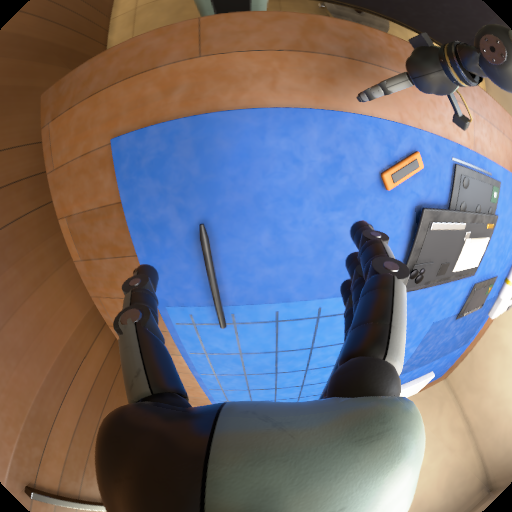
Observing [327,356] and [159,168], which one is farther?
[327,356]

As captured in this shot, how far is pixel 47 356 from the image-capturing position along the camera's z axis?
45.2 centimetres

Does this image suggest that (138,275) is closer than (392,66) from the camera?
Yes

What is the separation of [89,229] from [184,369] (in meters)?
0.63

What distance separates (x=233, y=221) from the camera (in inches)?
16.36

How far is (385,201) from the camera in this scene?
1.290 ft

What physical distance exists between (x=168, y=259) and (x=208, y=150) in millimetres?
262

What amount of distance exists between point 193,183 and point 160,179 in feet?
0.24

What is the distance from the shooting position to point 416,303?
56.1 cm

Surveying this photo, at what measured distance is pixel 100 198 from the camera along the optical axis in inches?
15.00

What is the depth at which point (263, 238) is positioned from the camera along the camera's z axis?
0.43 metres

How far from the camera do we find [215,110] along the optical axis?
313 mm

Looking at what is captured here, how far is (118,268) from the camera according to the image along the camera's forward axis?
476 mm

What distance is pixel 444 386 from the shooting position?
1.35 m

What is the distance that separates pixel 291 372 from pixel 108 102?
1010 millimetres

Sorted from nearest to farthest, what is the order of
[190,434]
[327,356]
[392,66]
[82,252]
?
[190,434] → [392,66] → [82,252] → [327,356]

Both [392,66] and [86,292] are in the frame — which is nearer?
[392,66]

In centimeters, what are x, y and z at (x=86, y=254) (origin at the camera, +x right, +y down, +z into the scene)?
(-48.8, -0.4, 45.2)

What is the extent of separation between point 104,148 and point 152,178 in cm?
15.3

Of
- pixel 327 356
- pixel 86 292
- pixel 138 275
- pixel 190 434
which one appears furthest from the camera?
pixel 86 292

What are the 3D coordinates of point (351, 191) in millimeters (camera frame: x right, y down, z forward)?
(200, -135, 385)

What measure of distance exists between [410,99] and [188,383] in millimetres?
1254

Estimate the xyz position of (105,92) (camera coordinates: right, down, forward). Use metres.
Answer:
(-0.329, -0.357, 0.260)
